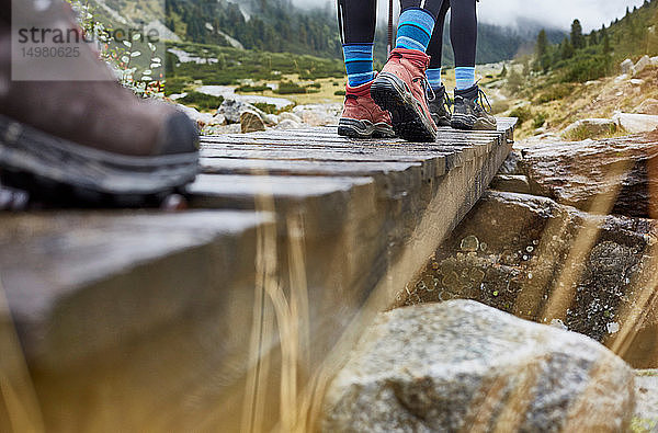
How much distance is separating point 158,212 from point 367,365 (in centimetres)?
59

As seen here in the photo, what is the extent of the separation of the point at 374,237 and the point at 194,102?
20309mm

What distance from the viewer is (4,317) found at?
508 mm

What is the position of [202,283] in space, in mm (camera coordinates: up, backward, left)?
(-87, -698, 164)

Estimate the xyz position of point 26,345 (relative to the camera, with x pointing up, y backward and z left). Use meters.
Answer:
(-0.13, -0.52, 0.29)

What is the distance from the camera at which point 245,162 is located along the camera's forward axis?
1497 mm

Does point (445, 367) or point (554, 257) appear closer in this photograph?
point (445, 367)

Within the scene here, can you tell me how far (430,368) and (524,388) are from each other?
7.4 inches

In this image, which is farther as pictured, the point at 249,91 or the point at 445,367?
the point at 249,91

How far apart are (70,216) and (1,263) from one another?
185 mm

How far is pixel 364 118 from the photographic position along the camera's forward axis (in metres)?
2.66

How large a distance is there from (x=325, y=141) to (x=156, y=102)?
1.38 meters

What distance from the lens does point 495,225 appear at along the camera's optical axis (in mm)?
3744

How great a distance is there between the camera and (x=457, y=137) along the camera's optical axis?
286 cm

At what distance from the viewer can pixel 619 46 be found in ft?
88.4

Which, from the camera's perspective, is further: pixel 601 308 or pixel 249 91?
pixel 249 91

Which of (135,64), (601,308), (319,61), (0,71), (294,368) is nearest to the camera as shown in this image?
(0,71)

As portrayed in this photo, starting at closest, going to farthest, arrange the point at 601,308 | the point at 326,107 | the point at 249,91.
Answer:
the point at 601,308
the point at 326,107
the point at 249,91

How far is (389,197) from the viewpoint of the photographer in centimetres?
130

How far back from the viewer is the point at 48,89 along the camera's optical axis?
86 centimetres

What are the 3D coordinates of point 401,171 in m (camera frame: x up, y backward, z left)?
(0.11, -1.34, -0.18)

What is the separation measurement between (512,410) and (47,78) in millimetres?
1026

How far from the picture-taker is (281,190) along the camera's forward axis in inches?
38.5
